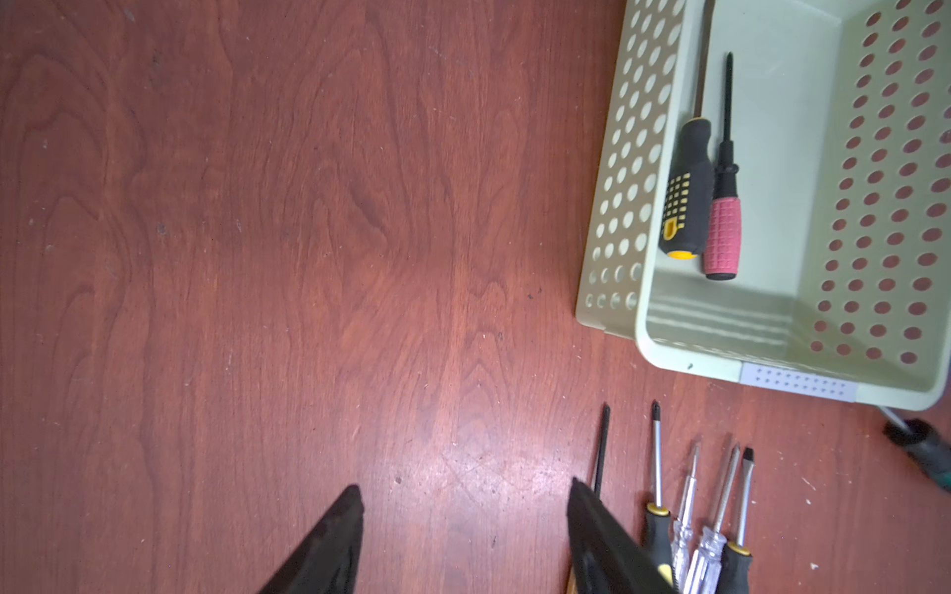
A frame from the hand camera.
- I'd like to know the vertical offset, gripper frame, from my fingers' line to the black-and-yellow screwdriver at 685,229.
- up: 2.8 centimetres
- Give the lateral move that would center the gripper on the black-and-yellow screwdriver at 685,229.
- right: 15.4 centimetres
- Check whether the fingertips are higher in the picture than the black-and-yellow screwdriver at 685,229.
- no
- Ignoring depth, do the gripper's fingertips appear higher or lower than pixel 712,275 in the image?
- lower
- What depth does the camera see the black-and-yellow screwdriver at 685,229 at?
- 23.2 centimetres
